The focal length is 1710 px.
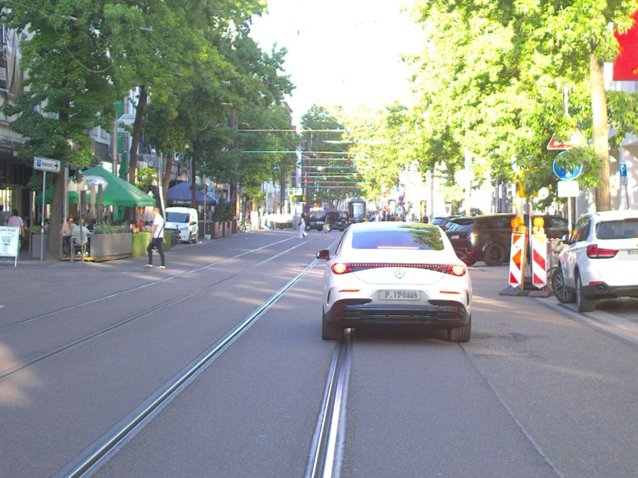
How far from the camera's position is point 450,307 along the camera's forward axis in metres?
19.8

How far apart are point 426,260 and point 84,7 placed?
3546cm

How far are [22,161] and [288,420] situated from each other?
5685cm

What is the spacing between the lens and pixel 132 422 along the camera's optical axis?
12689mm

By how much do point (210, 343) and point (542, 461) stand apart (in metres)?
9.74

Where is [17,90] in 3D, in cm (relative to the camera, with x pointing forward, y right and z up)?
(6753, -1179, 579)

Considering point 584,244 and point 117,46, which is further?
point 117,46

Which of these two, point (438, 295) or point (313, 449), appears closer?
point (313, 449)

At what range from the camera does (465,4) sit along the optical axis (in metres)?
56.2

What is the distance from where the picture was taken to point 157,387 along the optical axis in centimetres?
1525

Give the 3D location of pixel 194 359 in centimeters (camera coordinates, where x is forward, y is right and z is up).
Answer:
(1798, -130, -126)

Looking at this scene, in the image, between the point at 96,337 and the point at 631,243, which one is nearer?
the point at 96,337

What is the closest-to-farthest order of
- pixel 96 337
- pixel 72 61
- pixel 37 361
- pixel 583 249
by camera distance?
pixel 37 361 → pixel 96 337 → pixel 583 249 → pixel 72 61

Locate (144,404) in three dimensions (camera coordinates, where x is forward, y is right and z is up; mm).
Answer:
(13634, -1377, -1303)

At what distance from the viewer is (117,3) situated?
54.4 meters

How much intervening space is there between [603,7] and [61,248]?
25.8m

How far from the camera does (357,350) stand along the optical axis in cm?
1964

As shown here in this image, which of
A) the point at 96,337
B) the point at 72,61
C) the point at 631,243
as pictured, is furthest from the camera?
the point at 72,61

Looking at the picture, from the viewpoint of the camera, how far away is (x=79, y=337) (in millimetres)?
21118

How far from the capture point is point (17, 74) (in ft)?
221

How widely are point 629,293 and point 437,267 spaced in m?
10.2

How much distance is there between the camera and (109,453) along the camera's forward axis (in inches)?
429

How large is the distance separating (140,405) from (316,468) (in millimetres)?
3610
